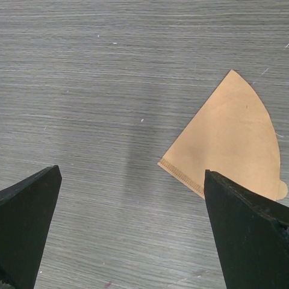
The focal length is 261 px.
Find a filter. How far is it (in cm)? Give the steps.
Pixel: (231, 141)
Endpoints: (194, 116), (288, 190)
Apparent span = √((288 − 194)² + (190 − 116)²) = 120 px
Physical span ≈ 11.2 cm
Distance = focal length × physical span / apparent span = 261 × 11.2 / 120 = 24.4 cm
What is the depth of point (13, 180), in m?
0.305
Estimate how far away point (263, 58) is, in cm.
25.0
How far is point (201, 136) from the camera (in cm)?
25.9
